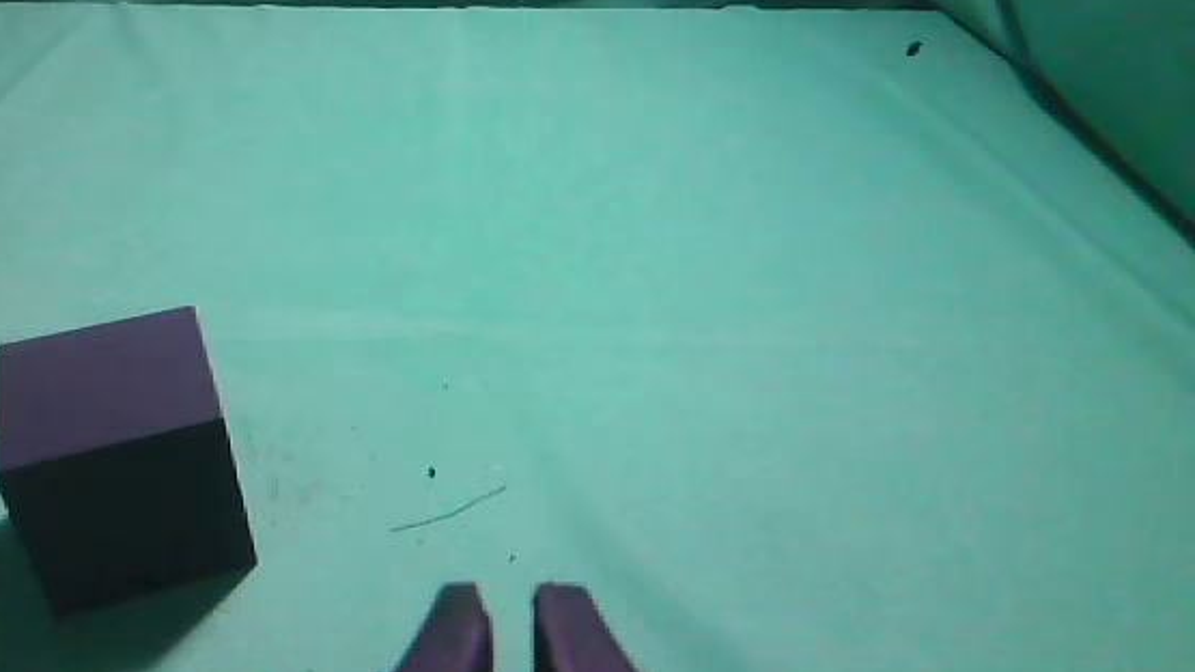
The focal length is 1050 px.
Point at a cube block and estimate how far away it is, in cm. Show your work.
Location: (115, 479)
Edges: (81, 330), (143, 594)
Apparent span = √((143 - 81)² + (594 - 330)²) = 271 px
Physical span ≈ 7.6 cm
Depth = focal length × physical span / apparent span = 1050 × 7.6 / 271 = 29.4 cm
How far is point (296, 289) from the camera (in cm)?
41.6
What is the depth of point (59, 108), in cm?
55.4
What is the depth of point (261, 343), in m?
0.388
